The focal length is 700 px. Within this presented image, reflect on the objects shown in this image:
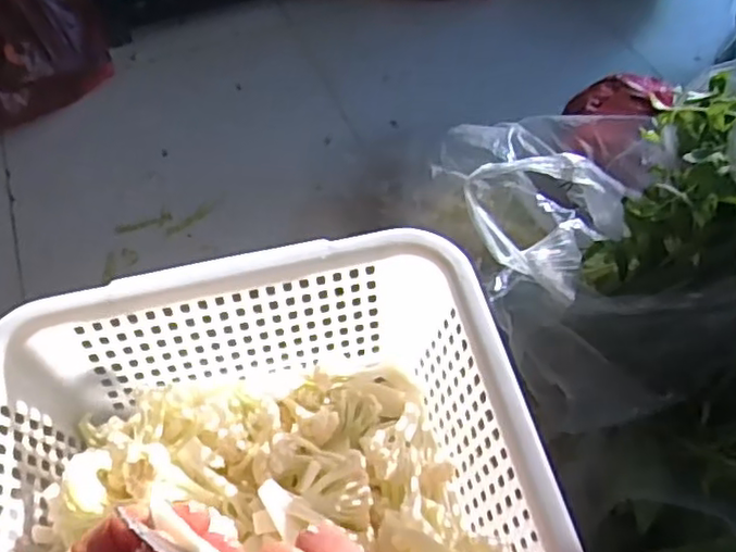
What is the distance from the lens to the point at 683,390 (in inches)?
28.13

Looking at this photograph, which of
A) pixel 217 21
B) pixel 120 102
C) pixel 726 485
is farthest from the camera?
pixel 217 21

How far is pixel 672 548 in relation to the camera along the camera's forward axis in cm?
65.3

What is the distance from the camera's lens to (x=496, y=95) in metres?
1.333

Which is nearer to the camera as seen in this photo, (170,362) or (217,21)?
(170,362)

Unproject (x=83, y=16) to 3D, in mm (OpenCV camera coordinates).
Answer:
(-522, -475, 1232)

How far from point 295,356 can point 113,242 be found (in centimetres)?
74.2

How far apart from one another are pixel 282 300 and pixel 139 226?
2.550 feet

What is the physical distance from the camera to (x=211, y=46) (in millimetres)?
1373

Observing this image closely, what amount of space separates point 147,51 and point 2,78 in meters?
0.305

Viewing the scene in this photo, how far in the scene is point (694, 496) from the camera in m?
0.653

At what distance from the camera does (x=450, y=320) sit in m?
0.436

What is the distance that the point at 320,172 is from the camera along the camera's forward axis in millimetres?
1170

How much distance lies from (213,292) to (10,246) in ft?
2.754

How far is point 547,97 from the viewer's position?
130.7cm

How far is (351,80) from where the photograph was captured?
1357 mm

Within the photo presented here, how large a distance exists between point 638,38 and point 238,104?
817 mm

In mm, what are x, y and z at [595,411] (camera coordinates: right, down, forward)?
(243, 144, 766)

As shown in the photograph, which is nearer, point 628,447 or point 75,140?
point 628,447

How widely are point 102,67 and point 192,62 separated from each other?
0.170m

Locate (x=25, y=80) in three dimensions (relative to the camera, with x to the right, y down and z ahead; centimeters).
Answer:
(-60.1, -34.2, 118.4)

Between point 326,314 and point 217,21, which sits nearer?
point 326,314

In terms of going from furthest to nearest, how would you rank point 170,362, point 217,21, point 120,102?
point 217,21 → point 120,102 → point 170,362
